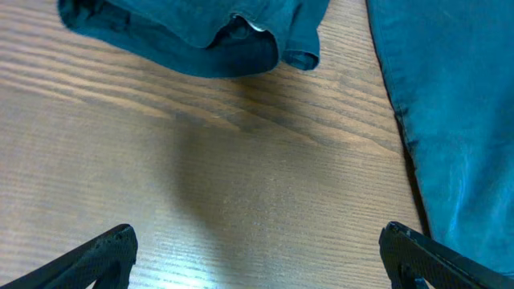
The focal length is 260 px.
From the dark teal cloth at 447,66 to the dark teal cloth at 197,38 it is 10 in.
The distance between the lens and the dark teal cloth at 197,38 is 9 in.
